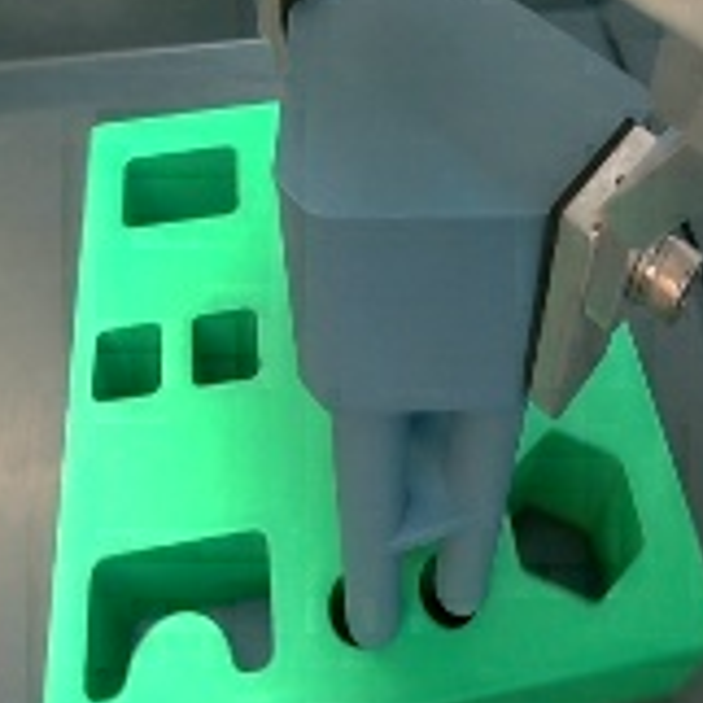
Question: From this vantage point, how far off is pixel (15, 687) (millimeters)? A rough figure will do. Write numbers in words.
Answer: Two hundred seventy-five millimetres

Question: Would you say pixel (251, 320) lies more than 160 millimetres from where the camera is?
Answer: Yes

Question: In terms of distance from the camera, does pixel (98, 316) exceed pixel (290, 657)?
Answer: Yes

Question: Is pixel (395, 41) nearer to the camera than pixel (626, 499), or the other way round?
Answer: Pixel (395, 41)

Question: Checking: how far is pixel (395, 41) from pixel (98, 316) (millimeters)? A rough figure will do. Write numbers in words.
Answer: One hundred ninety-one millimetres

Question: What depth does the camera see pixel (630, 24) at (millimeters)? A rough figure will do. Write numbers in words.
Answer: Four hundred forty-six millimetres

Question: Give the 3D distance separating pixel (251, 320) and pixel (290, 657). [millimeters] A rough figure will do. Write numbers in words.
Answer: One hundred thirteen millimetres

